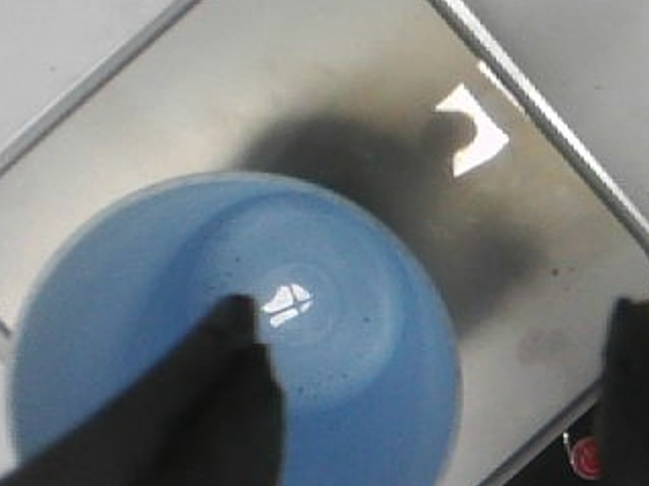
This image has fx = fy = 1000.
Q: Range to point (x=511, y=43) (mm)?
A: 270 millimeters
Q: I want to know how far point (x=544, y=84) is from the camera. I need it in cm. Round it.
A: 27 centimeters
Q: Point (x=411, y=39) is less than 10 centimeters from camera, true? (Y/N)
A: N
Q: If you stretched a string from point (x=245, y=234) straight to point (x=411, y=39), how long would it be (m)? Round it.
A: 0.06 meters
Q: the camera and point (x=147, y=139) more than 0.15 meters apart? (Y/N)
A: Y
